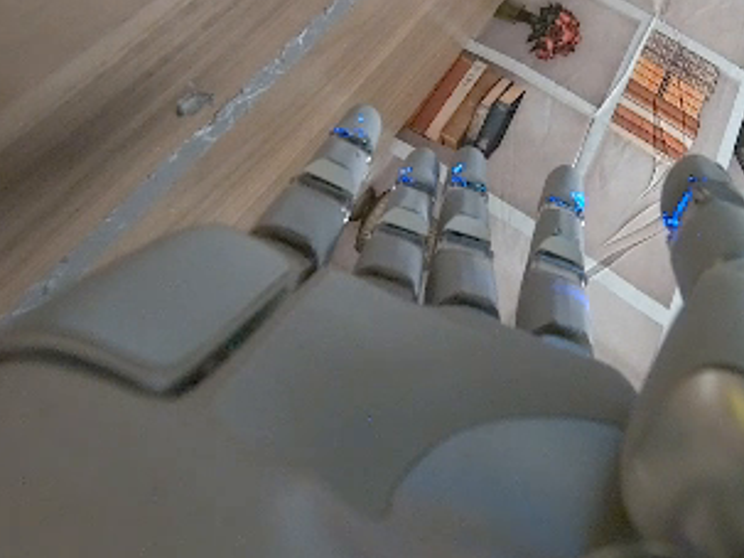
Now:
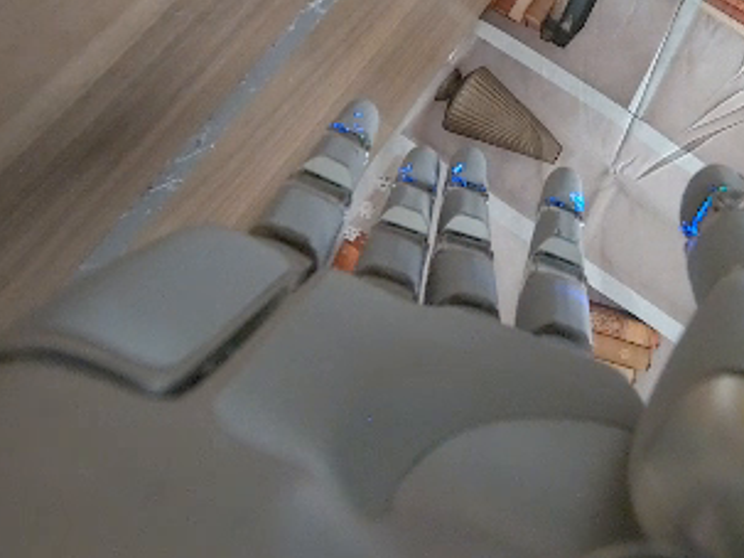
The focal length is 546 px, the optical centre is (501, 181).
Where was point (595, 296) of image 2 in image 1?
hidden
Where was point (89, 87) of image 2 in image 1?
out of view
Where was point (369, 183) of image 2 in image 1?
hidden
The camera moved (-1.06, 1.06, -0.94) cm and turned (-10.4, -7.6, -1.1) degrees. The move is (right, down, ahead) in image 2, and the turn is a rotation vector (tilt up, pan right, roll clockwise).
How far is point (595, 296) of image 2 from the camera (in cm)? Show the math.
In image 1: hidden, so can't triangulate
Estimated depth ~ 52.8 cm
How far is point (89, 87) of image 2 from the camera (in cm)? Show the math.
In image 1: out of view, so can't triangulate
Estimated depth ~ 16.9 cm
